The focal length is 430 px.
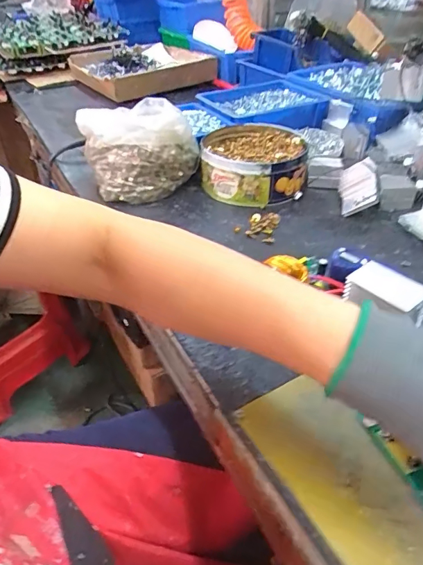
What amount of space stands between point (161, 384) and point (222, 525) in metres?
0.701

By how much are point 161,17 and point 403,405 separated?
1.356m

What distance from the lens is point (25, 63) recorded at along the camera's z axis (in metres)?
1.141

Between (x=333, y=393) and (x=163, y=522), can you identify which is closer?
(x=333, y=393)

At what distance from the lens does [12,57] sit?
3.673 feet

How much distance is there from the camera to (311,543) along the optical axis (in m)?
0.267

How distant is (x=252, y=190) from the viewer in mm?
570

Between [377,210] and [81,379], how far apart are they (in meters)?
1.093

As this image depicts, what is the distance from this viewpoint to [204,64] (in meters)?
1.021

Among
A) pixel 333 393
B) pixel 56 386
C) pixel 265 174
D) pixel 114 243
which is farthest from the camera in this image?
pixel 56 386

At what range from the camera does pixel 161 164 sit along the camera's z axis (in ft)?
1.920

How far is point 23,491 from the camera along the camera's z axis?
0.368m

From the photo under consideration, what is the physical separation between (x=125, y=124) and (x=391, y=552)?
1.742ft

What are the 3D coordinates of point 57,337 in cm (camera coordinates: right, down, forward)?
(-45.3, 16.3, 128.3)

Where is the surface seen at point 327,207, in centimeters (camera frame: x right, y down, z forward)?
(15.3, -9.9, 57.5)

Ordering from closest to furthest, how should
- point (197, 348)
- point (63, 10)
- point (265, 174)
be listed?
1. point (197, 348)
2. point (265, 174)
3. point (63, 10)

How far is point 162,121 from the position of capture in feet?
1.895

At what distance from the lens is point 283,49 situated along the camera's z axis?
888 mm

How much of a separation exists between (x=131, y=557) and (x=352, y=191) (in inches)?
18.72

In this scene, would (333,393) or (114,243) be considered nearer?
(333,393)

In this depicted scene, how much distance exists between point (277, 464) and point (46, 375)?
1.215 metres

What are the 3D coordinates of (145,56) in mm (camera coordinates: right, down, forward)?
(-172, -594, 1144)

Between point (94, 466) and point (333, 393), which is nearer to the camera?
point (333, 393)
